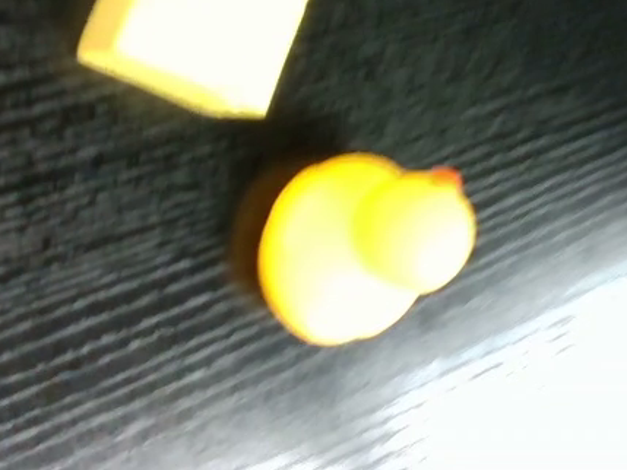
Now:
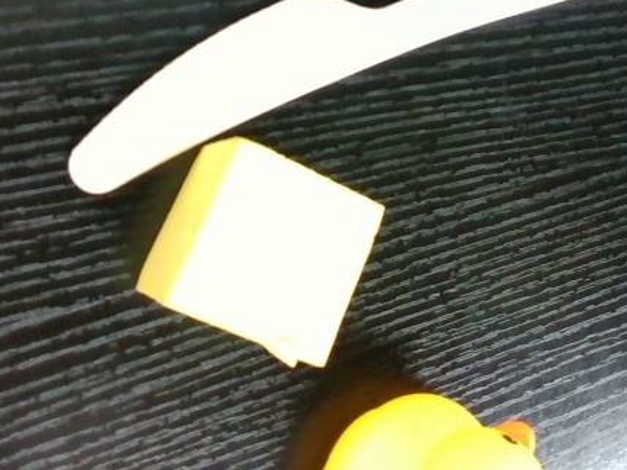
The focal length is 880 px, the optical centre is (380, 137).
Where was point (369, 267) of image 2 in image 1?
[299, 46]
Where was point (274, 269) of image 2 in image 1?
[214, 19]
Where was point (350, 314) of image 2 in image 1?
[283, 89]
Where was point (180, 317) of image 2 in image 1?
[122, 86]
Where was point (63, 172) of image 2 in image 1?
out of view
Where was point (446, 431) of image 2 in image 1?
[378, 183]
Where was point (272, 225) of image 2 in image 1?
out of view
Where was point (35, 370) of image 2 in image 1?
out of view
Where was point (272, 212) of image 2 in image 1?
out of view
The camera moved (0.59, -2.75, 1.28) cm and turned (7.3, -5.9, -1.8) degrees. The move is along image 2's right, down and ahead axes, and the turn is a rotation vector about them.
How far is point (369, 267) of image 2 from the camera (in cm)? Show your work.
Same point in image 1: (299, 46)
Lens distortion: small
With the camera's turn undone = (299, 46) rotated by (-7.3, 5.9, 1.8) degrees = (391, 158)
Shift in y = 158 - 267 = -109 px
Pixels from centre = 158 - 137 = 21 px
Depth = (focal length × move down - pixels from centre × move ahead) / shift = (880 × (-2.75) - 21 × 1.28) / (-109) = (-2420 - 26.88) / (-109) = -2446.88 / (-109) = 22.4 cm
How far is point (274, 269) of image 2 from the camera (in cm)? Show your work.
Same point in image 1: (214, 19)
Lens distortion: small
With the camera's turn undone = (214, 19) rotated by (-7.3, 5.9, 1.8) degrees = (309, 129)
Shift in y = 129 - 269 = -140 px
Pixels from centre = 129 - 137 = -8 px
Depth = (focal length × move down - pixels from centre × move ahead) / shift = (880 × (-2.75) - (-8) × 1.28) / (-140) = (-2420 - (-10.24)) / (-140) = -2409.76 / (-140) = 17.2 cm
